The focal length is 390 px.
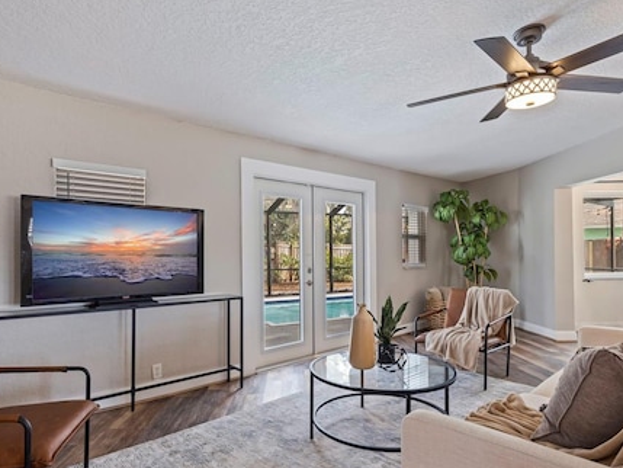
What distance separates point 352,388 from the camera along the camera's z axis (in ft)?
7.42

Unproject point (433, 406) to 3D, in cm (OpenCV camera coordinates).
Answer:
(86, 123, 271)

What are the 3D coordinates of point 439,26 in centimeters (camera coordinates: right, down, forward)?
(70, -113, 221)

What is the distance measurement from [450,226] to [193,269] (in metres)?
4.64

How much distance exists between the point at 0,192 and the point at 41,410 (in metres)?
1.59

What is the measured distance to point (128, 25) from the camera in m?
2.13

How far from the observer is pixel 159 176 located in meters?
3.40

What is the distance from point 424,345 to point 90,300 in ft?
9.38

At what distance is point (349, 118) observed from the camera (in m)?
3.59

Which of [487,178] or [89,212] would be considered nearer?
[89,212]

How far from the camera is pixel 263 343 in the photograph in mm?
4068

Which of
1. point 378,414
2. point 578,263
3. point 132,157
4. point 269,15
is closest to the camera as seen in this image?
point 269,15

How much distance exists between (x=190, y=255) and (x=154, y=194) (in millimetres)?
617

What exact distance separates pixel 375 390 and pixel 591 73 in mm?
2667

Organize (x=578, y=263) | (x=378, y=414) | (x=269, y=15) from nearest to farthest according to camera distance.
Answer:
(x=269, y=15)
(x=378, y=414)
(x=578, y=263)

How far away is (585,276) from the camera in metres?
5.71

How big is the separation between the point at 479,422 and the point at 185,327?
267 centimetres

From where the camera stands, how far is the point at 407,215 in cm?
591

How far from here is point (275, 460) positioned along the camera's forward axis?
7.14ft

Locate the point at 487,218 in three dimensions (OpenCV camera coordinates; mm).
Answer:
(2569, -206, 5764)

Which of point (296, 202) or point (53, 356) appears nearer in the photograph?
point (53, 356)

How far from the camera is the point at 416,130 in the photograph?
13.0 feet

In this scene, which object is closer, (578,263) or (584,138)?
(584,138)
